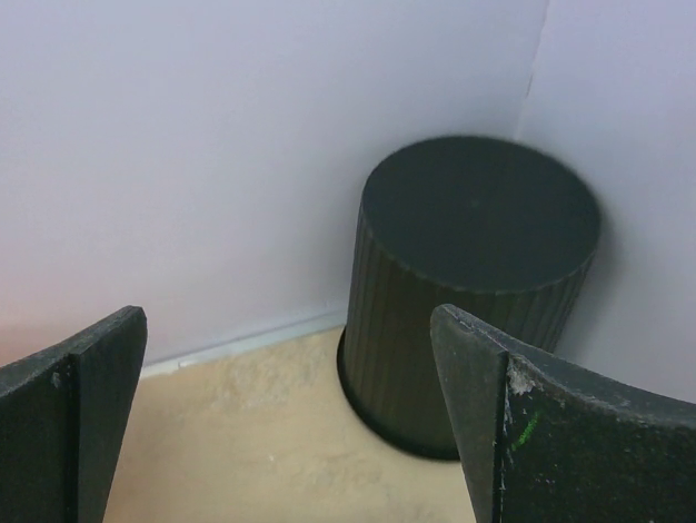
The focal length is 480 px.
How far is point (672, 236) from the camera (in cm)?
31.9
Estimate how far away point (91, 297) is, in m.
0.543
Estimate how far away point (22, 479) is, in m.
0.079
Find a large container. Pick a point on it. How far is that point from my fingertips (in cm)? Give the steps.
Where the fingertips would meet: at (287, 313), depth ≈ 15.0 cm
Large container: at (478, 233), depth ≈ 36.5 cm
Forward = object depth - fingertip depth = 36.5 - 15.0 = 21.5 cm
Right of the fingertips ≈ 14.3 cm
Down from the fingertips ≈ -3.8 cm
Total distance = √(forward² + right² + down²) = √(21.5² + 14.3² + (-3.8)²) = 26.1 cm
